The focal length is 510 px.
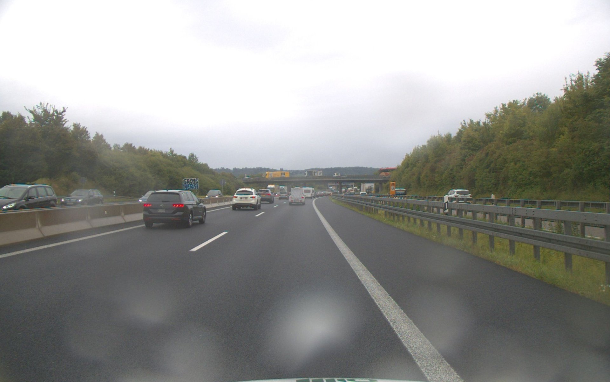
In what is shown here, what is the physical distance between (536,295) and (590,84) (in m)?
46.5

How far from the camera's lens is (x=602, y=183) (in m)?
37.6

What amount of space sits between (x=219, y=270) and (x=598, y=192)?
1372 inches

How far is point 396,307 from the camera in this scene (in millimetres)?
6833

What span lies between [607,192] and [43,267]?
36659mm

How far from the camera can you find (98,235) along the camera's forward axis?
16.9 meters

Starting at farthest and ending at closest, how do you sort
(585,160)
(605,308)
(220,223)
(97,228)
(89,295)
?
(585,160) > (220,223) > (97,228) > (89,295) > (605,308)

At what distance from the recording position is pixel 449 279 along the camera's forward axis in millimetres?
9159

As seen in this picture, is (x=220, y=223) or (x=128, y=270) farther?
(x=220, y=223)

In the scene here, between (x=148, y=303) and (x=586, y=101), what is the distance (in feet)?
154

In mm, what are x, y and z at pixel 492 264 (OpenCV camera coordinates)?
(3915, 1556, 11019)

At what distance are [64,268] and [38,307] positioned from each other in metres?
3.51

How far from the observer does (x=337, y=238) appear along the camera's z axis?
16643 millimetres

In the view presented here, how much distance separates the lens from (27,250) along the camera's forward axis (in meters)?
12.9

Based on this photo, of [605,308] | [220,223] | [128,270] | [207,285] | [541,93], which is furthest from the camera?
[541,93]

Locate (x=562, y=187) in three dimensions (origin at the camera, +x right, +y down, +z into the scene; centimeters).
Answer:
(2185, -6, 4431)

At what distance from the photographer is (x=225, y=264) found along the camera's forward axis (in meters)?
10.7

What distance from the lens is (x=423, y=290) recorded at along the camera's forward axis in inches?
317

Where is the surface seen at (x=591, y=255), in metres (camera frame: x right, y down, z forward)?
(4.74, 1.08, 8.64)

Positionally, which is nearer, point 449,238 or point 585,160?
point 449,238

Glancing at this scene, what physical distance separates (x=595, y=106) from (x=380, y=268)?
4115cm

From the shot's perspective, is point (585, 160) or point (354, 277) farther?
point (585, 160)

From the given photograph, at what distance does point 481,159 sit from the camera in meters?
62.7
